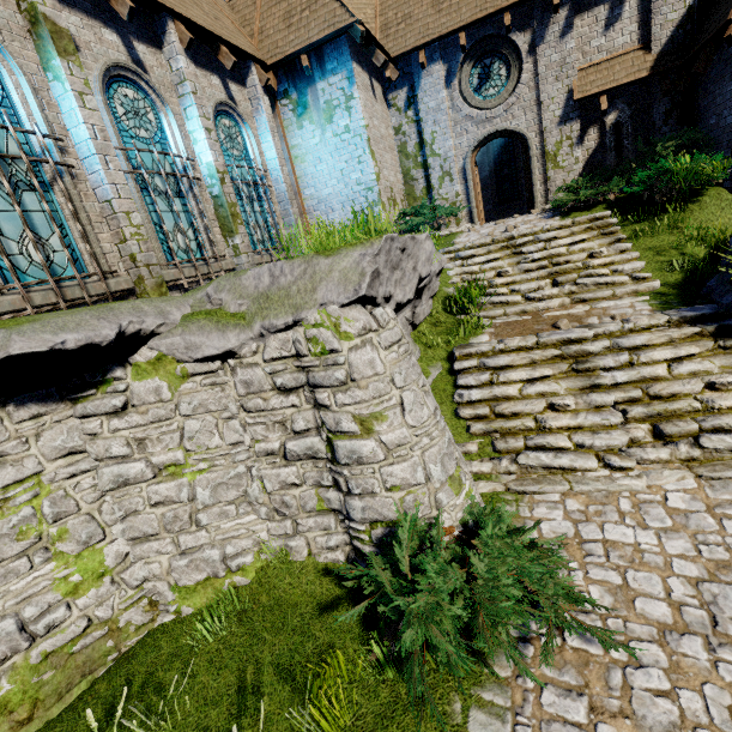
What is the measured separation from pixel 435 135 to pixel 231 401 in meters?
12.7

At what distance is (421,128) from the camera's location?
13866 mm

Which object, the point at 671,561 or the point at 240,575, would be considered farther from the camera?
the point at 240,575

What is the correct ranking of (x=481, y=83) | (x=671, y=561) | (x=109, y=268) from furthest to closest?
(x=481, y=83) > (x=109, y=268) > (x=671, y=561)

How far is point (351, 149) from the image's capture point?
1210 centimetres

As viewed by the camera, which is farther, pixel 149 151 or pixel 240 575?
pixel 149 151

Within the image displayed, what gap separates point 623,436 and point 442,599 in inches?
162

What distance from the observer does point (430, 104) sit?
13.3m

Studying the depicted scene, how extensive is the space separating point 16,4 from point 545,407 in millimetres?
10993

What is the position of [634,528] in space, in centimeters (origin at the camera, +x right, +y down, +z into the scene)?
(349, 212, 492)

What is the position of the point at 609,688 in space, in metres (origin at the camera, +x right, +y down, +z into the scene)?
(2.23, 2.95, 3.45)

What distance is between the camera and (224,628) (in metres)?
4.88

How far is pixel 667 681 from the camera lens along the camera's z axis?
3.42 m

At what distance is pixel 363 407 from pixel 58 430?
12.6 ft

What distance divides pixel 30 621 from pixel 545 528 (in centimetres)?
647

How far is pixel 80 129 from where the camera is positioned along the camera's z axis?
671cm

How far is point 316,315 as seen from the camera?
4851mm

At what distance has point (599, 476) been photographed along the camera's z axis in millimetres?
5699

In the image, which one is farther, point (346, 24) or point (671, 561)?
point (346, 24)

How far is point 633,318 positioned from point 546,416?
9.21 feet

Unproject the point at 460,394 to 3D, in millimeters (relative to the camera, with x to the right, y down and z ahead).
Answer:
(1834, 560, 7384)

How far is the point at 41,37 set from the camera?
6.35m

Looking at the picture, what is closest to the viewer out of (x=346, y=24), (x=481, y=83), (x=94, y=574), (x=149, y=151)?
(x=94, y=574)
